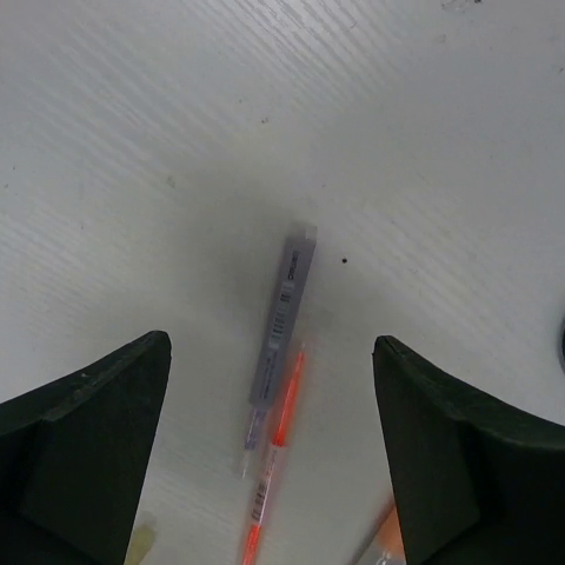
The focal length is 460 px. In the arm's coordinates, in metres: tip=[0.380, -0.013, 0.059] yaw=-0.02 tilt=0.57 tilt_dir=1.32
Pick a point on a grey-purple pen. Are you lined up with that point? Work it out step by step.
Grey-purple pen: at (284, 333)
Where the gripper would land: (257, 297)
Offset right in the image: about 0.010 m
Offset up in the image: about -0.016 m
Image right, in the arm's axes = (cos(yaw), sin(yaw)) = (cos(-0.02), sin(-0.02)) = (1.000, -0.020)
Image up, in the arm's axes = (-sin(yaw), cos(yaw)) = (0.020, 1.000)
Move = offset right * image right + offset up * image up = 0.010 * (1.000, -0.020) + (-0.016) * (0.020, 1.000) = (0.010, -0.016) m
Target = tip + move = (0.380, -0.013) + (0.010, -0.016) = (0.390, -0.029) m
Distance to move = sqrt(0.010^2 + (-0.016)^2) = 0.019 m
Lined up (within 0.02 m)? 0.019 < 0.02, so yes
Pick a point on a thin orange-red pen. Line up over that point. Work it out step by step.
Thin orange-red pen: at (271, 471)
Where the gripper would land: (257, 297)
Offset right in the image: about 0.005 m
Offset up in the image: about -0.089 m
Image right, in the arm's axes = (cos(yaw), sin(yaw)) = (cos(-0.02), sin(-0.02)) = (1.000, -0.020)
Image up, in the arm's axes = (-sin(yaw), cos(yaw)) = (0.020, 1.000)
Move = offset right * image right + offset up * image up = 0.005 * (1.000, -0.020) + (-0.089) * (0.020, 1.000) = (0.003, -0.089) m
Target = tip + move = (0.380, -0.013) + (0.003, -0.089) = (0.383, -0.102) m
Distance to move = sqrt(0.003^2 + (-0.089)^2) = 0.089 m
Already lined up (within 0.02 m)? 0.089 >= 0.02, so no
